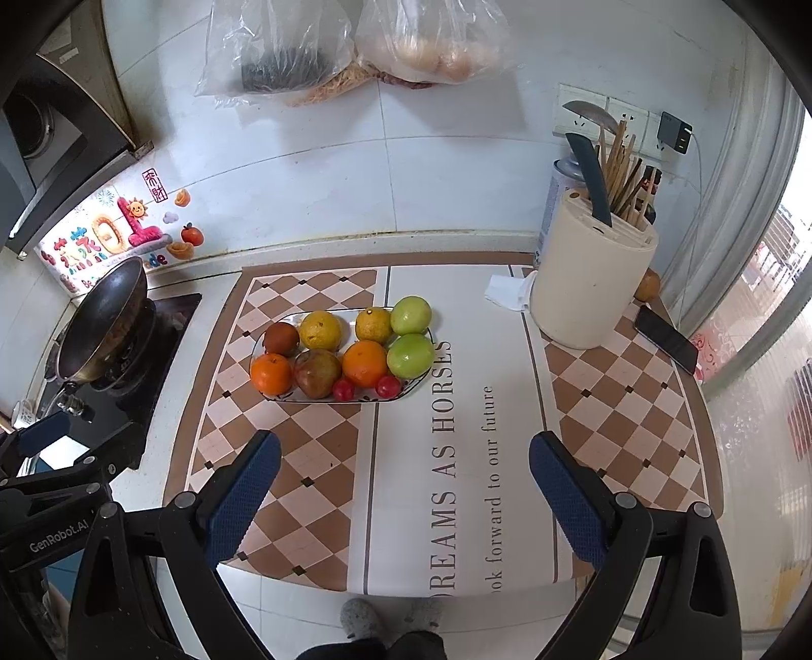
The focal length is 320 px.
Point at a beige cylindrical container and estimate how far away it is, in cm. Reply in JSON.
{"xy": [593, 266], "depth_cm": 32.0}
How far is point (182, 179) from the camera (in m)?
0.423
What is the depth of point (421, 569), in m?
0.290
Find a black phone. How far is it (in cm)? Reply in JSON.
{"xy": [649, 324], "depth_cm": 43.9}
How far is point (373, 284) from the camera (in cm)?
54.5
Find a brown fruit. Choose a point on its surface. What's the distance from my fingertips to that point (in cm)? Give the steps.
Where the fingertips would meet: pixel (406, 431), depth ≈ 12.9 cm
Brown fruit: pixel (317, 367), depth ≈ 38.1 cm
Ahead = object depth - fingertip depth = 38.1 - 12.9 = 25.2 cm
Right of the fingertips ≈ -10.9 cm
Down from the fingertips ≈ -0.8 cm
Straight-line distance = √(ahead² + right² + down²) = √(25.2² + (-10.9)² + (-0.8)²) = 27.5 cm
